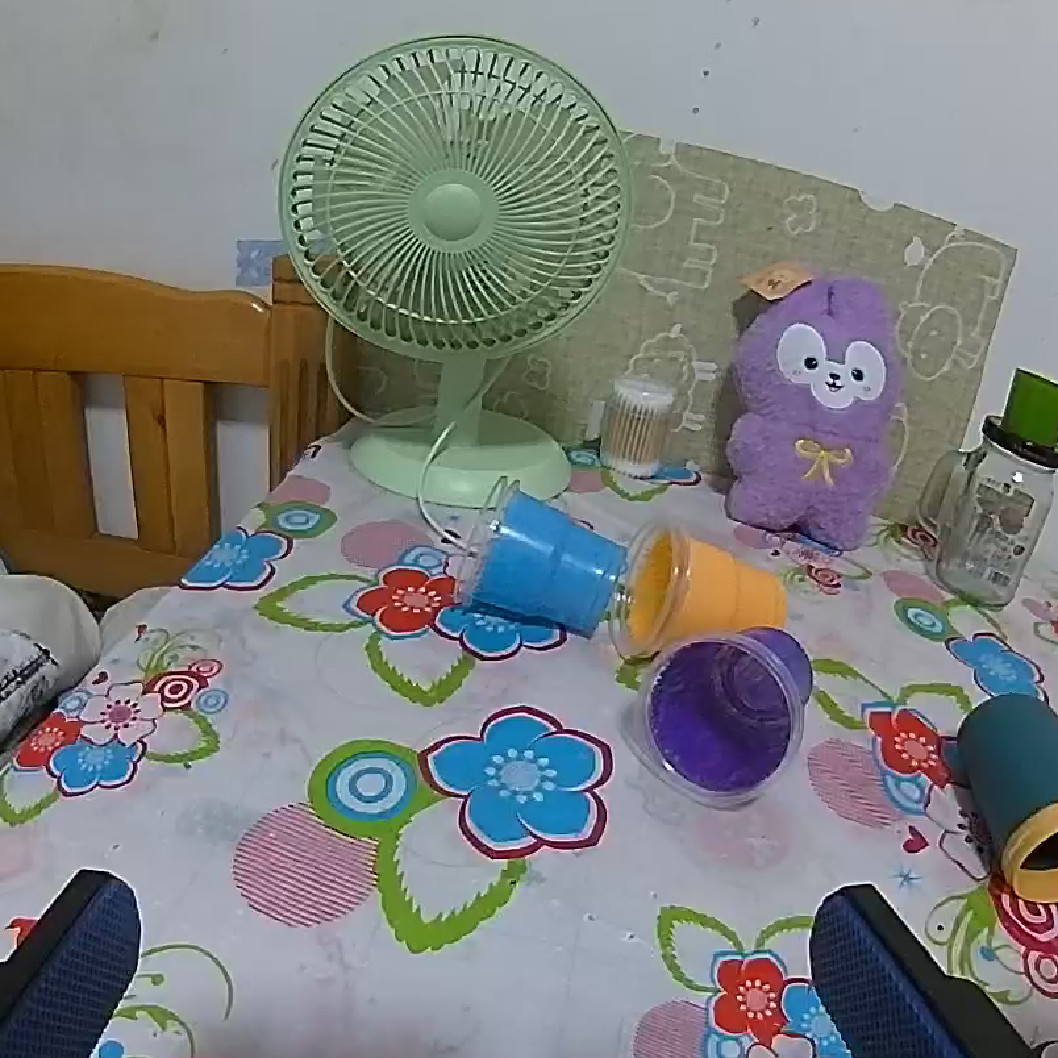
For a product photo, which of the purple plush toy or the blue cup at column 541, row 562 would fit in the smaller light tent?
the blue cup
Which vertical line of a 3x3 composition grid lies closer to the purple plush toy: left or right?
right
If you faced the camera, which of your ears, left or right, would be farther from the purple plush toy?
right
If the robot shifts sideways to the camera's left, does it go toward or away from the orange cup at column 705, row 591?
away from
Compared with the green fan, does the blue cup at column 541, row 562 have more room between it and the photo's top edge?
yes
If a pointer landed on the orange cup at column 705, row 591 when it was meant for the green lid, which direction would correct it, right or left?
right
